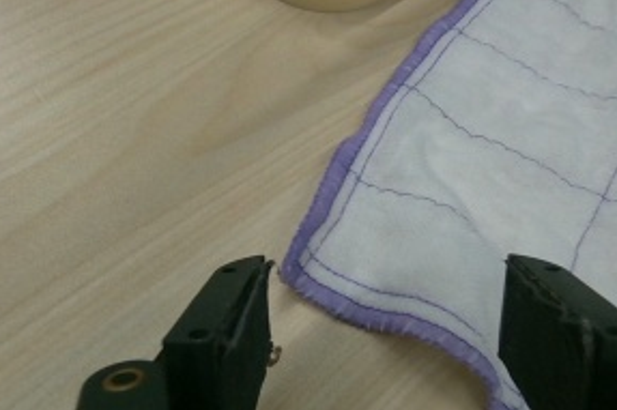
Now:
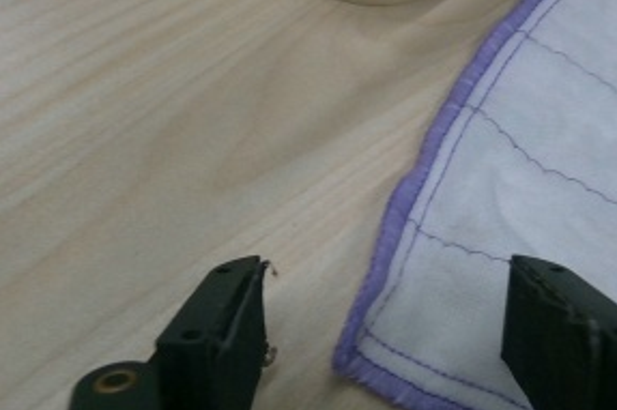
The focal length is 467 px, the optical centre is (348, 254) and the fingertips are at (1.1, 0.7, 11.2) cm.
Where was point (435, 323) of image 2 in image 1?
[370, 250]
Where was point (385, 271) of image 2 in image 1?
[328, 208]
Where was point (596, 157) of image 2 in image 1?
[515, 124]
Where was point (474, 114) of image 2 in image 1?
[409, 91]
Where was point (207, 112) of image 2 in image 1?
[189, 95]
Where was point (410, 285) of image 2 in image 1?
[350, 220]
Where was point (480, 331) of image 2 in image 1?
[408, 256]
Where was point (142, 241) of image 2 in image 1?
[133, 192]
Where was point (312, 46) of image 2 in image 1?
[278, 44]
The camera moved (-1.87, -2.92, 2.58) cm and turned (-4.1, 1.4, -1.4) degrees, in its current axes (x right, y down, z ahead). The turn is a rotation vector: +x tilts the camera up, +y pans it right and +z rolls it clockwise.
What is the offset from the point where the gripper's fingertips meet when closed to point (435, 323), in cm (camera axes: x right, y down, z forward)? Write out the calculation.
Same point in image 1: (370, 250)
Lens distortion: small
Without the rotation = (370, 250) rotated by (4.1, -1.4, 1.4) degrees = (359, 217)
Shift in y = 217 - 323 = -106 px
Pixels from centre = 217 - 254 = -37 px
Depth = (focal length * move down - pixels from centre * move ahead) / shift = (467 * (-2.92) - (-37) * 2.58) / (-106) = (-1363.64 - (-95.46)) / (-106) = -1268.18 / (-106) = 12.0 cm
Right of the camera = (x - centre x) * depth / focal length = (435 - 348) * 12.0 / 467 = 2.2 cm
Down from the camera = (y - centre y) * depth / focal length = (323 - 254) * 12.0 / 467 = 1.8 cm
From the fingertips = (right, down, depth) - fingertips = (2.2, 1.8, 12.0) - (1.1, 0.7, 11.2) = (1.1, 1.1, 0.8) cm
Between the fingers? maybe
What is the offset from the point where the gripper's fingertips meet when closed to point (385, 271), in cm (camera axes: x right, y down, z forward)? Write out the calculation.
Same point in image 1: (328, 208)
Lens distortion: small
Without the rotation = (328, 208) rotated by (4.1, -1.4, 1.4) degrees = (318, 173)
Shift in y = 173 - 271 = -98 px
Pixels from centre = 173 - 254 = -81 px
Depth = (focal length * move down - pixels from centre * move ahead) / shift = (467 * (-2.92) - (-81) * 2.58) / (-98) = (-1363.64 - (-208.98)) / (-98) = -1154.66 / (-98) = 11.8 cm
Right of the camera = (x - centre x) * depth / focal length = (385 - 348) * 11.8 / 467 = 0.9 cm
Down from the camera = (y - centre y) * depth / focal length = (271 - 254) * 11.8 / 467 = 0.4 cm
From the fingertips = (right, down, depth) - fingertips = (0.9, 0.4, 11.8) - (1.1, 0.7, 11.2) = (-0.2, -0.3, 0.6) cm
Between the fingers? maybe
